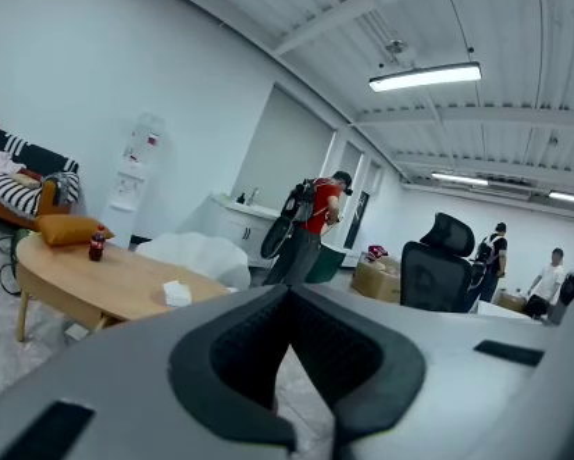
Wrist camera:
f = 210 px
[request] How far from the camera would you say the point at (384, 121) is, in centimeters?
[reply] 276.8
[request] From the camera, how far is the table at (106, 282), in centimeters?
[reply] 66.1
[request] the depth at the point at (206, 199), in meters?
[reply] 2.288
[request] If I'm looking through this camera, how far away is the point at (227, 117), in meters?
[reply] 2.110
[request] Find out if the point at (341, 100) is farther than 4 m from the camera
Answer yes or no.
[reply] no
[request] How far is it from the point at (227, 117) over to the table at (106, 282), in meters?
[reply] 2.081
